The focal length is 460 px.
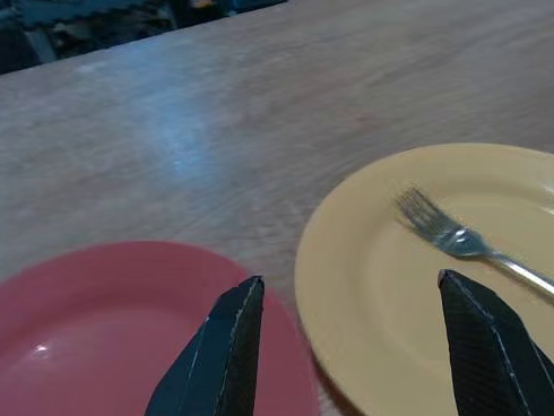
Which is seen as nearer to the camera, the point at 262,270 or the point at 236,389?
the point at 236,389

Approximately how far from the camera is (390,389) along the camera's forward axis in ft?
0.60

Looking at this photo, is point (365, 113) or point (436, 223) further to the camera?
point (365, 113)

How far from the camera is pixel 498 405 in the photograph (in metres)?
0.07

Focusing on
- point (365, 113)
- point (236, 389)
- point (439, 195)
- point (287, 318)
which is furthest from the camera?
point (365, 113)

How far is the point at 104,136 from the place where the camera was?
1.299 feet

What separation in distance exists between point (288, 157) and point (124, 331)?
0.17 metres

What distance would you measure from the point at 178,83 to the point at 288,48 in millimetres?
116

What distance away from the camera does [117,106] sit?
0.43 meters

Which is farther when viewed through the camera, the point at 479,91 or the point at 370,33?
the point at 370,33

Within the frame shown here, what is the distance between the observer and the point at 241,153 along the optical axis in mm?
352

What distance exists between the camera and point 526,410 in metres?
0.06

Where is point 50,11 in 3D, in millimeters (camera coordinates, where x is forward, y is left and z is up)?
(1458, 659, 573)

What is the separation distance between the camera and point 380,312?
22.0 cm

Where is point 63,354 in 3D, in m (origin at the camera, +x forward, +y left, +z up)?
(0.231, 0.103, -0.071)

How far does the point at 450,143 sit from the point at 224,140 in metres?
0.17

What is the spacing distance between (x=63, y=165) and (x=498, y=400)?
36.5 cm

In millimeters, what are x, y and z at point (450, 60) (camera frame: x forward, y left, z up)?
(421, -159, 135)

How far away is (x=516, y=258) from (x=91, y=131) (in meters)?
0.34

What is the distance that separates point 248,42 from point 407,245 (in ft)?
1.08

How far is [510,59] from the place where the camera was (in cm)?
40.9

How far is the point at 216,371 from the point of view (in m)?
0.07

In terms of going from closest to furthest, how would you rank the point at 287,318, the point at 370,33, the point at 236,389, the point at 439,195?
the point at 236,389 → the point at 287,318 → the point at 439,195 → the point at 370,33
